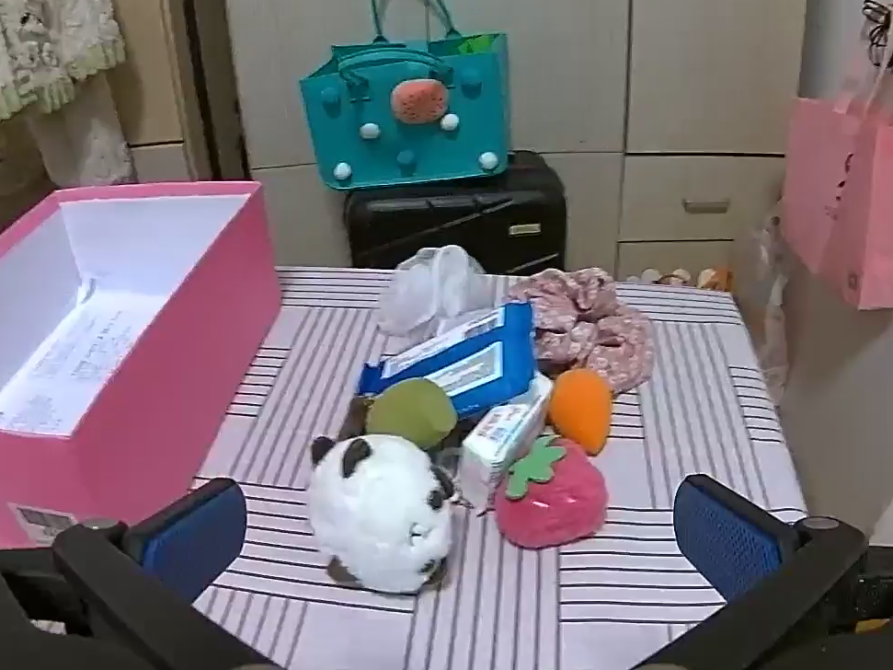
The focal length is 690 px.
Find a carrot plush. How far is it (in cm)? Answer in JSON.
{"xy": [581, 406], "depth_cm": 39.8}
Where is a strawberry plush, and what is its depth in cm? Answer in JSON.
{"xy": [552, 502], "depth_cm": 33.6}
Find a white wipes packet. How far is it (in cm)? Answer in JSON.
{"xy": [506, 433], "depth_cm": 36.4}
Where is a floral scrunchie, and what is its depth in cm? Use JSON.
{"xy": [589, 318], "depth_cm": 45.6}
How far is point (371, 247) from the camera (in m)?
1.066
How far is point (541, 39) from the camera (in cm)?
109.6
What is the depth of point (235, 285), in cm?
45.3
